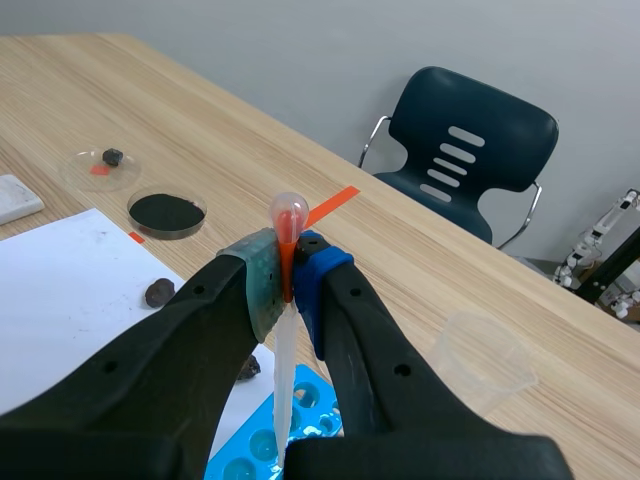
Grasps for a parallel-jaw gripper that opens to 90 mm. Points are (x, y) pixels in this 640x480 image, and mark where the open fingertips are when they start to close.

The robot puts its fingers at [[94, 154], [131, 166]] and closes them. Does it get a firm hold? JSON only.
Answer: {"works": true}

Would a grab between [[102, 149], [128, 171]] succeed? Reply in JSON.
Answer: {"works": true}

